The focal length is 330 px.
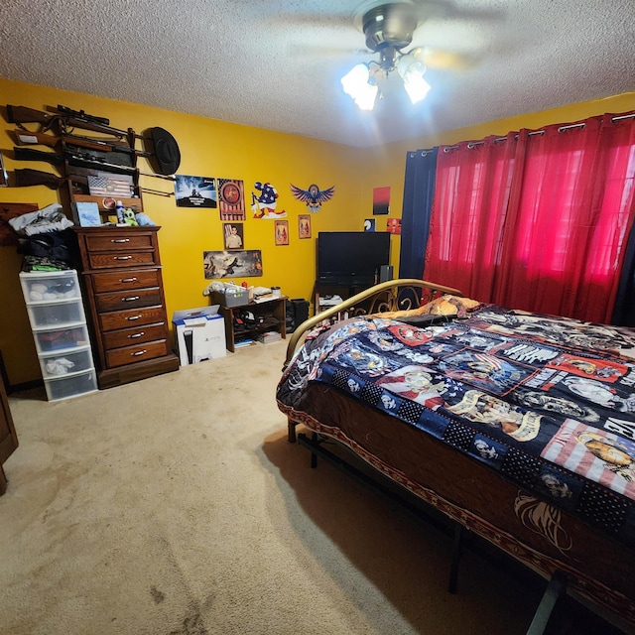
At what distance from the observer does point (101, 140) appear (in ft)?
8.93

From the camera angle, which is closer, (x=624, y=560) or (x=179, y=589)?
(x=624, y=560)

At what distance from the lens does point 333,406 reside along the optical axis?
152cm

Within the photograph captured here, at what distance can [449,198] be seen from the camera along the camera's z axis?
3.36 meters

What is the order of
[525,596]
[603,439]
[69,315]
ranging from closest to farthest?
[603,439] → [525,596] → [69,315]

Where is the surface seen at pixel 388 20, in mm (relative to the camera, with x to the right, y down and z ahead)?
(334, -1398, 1569)

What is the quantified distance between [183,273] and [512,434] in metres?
3.17

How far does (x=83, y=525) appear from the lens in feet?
4.97

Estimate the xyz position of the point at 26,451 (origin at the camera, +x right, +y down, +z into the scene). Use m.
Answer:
(-1.74, 0.80, 1.99)

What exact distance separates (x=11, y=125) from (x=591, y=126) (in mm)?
4271

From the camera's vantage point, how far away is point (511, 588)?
1239 millimetres

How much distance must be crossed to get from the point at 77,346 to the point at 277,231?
2.28 metres

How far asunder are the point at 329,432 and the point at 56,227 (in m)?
2.47

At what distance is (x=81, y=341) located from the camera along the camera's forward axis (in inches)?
103

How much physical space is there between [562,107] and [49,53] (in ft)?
11.9

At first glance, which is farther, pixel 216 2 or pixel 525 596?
pixel 216 2

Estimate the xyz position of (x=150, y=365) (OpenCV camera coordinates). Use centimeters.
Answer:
(-147, 42, 293)

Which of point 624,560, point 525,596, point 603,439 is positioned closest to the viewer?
point 624,560

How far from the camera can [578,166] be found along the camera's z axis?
259 cm

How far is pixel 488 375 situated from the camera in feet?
4.58

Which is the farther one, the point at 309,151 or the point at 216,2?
the point at 309,151

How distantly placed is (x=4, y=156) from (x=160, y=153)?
3.50 ft

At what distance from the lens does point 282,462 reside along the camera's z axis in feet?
6.29
